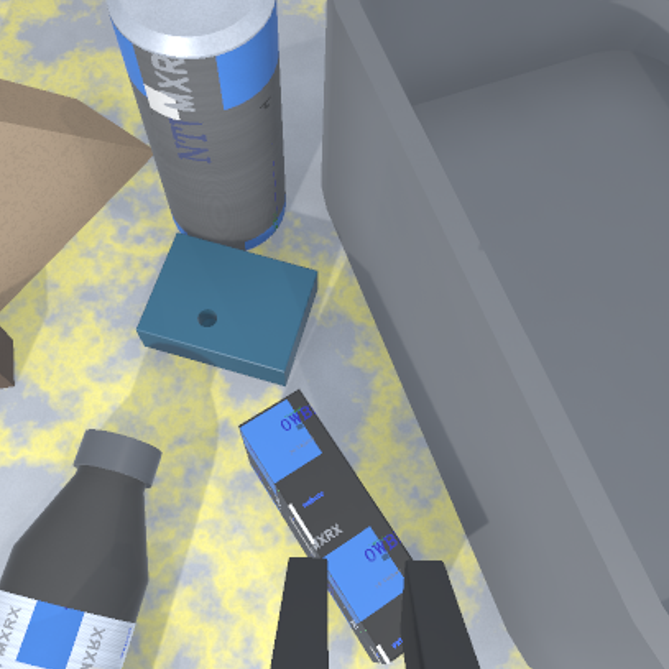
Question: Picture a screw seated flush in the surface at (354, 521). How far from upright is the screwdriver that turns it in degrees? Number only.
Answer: 0

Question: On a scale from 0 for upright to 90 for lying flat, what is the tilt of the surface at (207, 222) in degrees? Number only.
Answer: 0

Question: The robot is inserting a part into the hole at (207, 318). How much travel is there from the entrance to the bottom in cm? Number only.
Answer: 1.0

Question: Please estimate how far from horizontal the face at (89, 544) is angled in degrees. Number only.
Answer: 27

